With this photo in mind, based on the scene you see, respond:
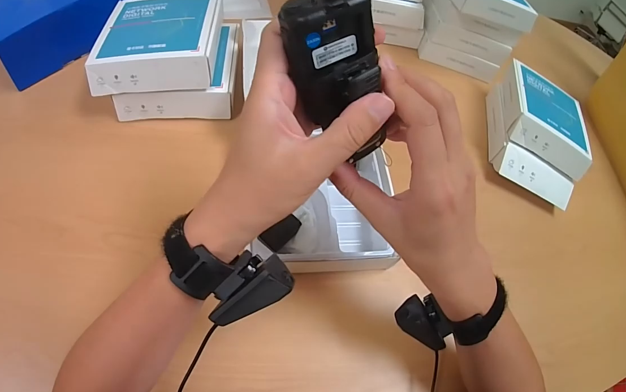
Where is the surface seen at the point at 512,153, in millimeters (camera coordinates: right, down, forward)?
(330, -69, 500)

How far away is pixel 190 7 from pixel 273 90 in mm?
356

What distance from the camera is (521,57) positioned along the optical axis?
39.23 inches

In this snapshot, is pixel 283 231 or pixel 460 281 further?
pixel 283 231

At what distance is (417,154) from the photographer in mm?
207

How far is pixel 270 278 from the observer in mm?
244

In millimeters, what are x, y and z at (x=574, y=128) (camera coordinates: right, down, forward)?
(476, -120, 486)

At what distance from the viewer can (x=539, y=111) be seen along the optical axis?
0.481 meters

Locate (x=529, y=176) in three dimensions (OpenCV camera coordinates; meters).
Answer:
(0.367, -0.034, 0.502)

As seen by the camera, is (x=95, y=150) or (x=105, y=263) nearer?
(x=105, y=263)

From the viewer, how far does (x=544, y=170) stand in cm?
50.2

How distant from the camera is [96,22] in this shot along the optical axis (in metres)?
0.460

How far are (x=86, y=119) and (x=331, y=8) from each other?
0.456 m

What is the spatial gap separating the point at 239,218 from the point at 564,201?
58.8 centimetres

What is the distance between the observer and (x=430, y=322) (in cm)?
29.8

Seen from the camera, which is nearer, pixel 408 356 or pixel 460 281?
pixel 460 281

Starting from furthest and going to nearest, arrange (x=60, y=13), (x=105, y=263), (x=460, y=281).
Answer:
(x=60, y=13), (x=105, y=263), (x=460, y=281)

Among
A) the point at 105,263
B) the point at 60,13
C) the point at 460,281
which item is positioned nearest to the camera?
the point at 460,281

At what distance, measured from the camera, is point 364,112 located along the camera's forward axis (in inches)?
7.77

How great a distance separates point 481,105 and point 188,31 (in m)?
0.543

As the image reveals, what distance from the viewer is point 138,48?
0.391 meters

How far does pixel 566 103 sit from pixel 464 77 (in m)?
0.227

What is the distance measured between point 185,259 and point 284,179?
85 millimetres
